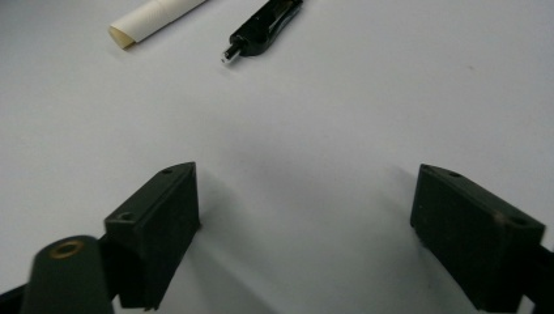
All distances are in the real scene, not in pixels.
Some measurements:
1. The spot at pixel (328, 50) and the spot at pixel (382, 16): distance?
4.3 centimeters.
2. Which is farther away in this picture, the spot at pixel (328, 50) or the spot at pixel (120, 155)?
The spot at pixel (328, 50).
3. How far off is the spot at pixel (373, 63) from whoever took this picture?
14.1 centimeters.
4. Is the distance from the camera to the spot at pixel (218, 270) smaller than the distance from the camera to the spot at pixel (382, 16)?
Yep.
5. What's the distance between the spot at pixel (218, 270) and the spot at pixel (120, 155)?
6.2 centimeters.
